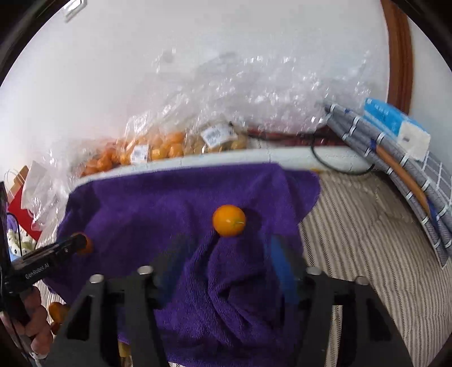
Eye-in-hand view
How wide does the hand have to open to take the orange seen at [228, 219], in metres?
That'd be about 0.032 metres.
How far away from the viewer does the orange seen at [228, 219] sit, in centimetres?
The depth is 15.7 centimetres.
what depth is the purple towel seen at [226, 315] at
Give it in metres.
About 0.116 metres.
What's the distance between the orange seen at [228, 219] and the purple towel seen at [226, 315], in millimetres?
Best guess: 86 millimetres.
